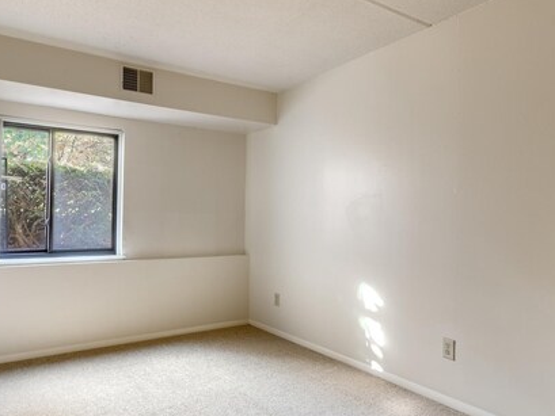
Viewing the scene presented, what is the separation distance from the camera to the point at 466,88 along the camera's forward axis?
8.93 ft

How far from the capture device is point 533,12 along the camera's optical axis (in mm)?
2415

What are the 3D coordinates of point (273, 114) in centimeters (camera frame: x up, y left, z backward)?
(93, 5, -437)

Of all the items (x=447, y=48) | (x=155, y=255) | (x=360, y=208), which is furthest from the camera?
(x=155, y=255)

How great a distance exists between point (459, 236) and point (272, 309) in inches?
88.8

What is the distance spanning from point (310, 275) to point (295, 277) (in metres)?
0.23

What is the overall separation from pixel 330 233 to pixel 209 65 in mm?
1754

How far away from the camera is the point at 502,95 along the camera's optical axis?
2.53 m

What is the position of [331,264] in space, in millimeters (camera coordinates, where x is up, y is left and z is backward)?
(-497, -465, -3681)

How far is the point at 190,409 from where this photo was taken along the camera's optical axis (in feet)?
8.45

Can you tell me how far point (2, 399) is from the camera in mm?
2661

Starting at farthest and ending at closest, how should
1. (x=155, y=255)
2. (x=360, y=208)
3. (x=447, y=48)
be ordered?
(x=155, y=255), (x=360, y=208), (x=447, y=48)

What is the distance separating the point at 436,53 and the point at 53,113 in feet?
10.3

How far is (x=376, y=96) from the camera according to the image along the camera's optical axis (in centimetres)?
331

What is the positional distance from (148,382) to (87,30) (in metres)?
2.51

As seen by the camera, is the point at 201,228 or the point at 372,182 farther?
the point at 201,228

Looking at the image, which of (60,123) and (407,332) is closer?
(407,332)

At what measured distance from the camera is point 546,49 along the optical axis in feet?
7.72

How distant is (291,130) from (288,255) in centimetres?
121

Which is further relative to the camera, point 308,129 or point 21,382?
point 308,129

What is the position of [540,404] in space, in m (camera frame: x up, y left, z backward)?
(-1.06, -1.41, -2.26)

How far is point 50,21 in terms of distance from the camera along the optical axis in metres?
2.87

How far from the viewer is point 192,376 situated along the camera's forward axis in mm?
3145
